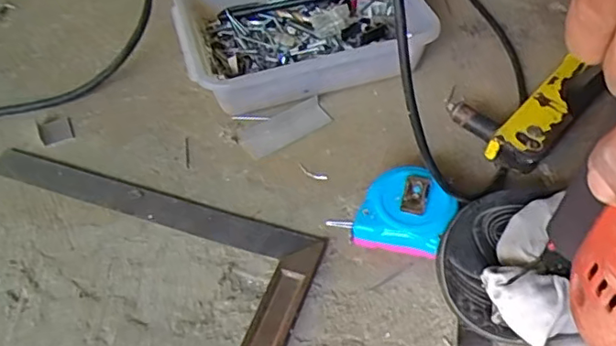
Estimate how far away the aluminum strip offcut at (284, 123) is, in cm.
51.9
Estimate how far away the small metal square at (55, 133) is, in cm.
52.9
